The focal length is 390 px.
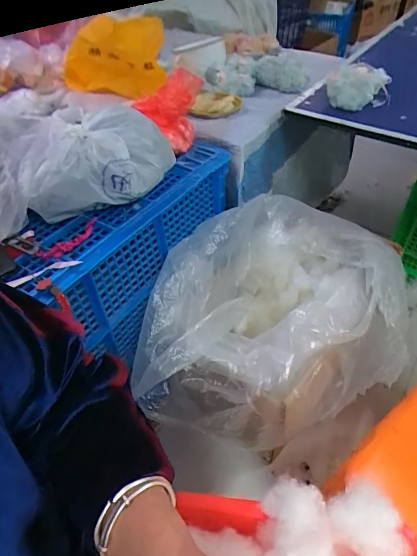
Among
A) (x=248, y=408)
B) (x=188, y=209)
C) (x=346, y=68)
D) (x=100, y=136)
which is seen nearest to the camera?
(x=100, y=136)

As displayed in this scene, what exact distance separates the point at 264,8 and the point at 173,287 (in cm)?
84.8

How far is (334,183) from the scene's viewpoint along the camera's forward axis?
149.8cm

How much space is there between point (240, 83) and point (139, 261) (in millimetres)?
531

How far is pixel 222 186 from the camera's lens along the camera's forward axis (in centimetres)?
80.6

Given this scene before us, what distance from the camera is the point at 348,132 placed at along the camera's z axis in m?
0.807

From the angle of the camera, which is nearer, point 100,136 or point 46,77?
point 100,136

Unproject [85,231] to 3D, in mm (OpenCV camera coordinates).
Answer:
(-201, -76, 636)

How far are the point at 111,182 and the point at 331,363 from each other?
0.504m

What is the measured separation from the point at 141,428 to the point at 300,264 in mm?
541

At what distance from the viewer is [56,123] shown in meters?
0.583

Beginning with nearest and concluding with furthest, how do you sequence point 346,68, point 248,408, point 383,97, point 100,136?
1. point 100,136
2. point 248,408
3. point 346,68
4. point 383,97

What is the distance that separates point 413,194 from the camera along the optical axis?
1140 mm

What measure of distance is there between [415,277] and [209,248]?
802 millimetres

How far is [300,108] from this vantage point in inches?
33.18

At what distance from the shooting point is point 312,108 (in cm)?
84.2

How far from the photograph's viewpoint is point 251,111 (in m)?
0.876

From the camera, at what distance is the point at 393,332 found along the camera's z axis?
0.711m

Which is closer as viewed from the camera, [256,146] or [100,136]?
[100,136]

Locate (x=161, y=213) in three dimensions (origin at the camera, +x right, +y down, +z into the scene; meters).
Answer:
(-0.081, -0.110, 0.672)

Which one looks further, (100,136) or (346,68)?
(346,68)

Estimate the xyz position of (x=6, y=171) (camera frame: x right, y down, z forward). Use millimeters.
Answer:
(-297, -157, 572)

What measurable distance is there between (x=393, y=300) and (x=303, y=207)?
9.89 inches
